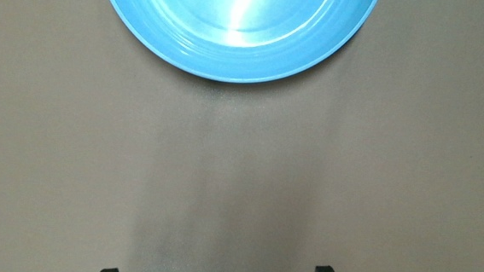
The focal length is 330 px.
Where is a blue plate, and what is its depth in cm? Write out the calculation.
Location: (239, 47)
Edges: (118, 14), (370, 14)
Span in the image = 370 - 118 = 252 px
Actual span: about 16.6 cm
Distance = focal length * actual span / span in the image = 330 * 16.6 / 252 = 21.7 cm
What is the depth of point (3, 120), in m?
0.250
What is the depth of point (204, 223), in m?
0.257
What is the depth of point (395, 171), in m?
0.253
